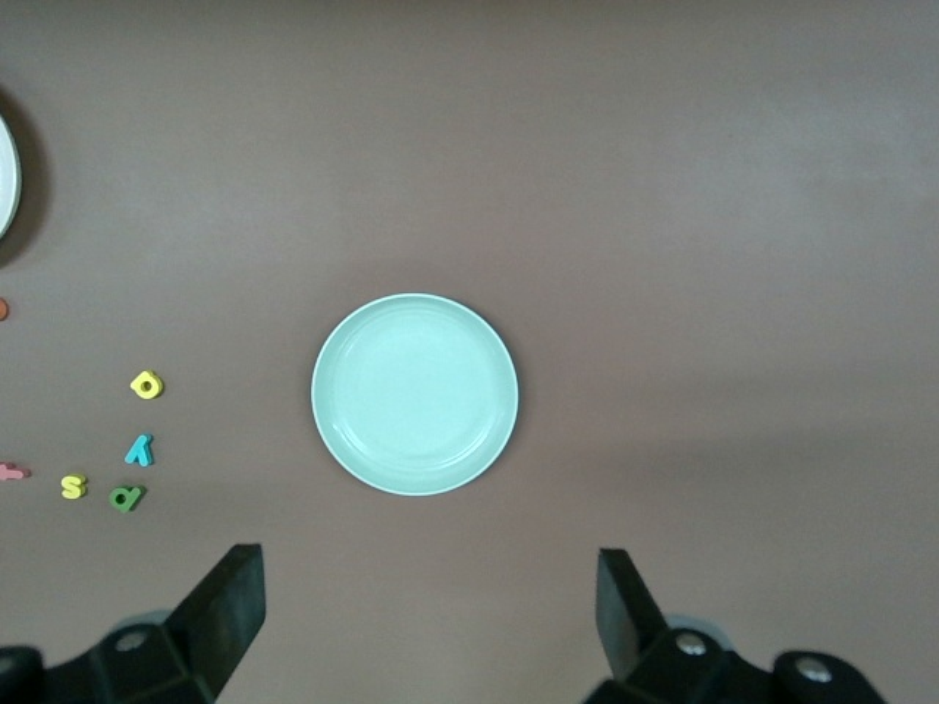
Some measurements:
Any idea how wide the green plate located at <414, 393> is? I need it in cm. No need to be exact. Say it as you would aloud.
twenty centimetres
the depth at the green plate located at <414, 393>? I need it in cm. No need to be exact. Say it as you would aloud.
fifty-seven centimetres
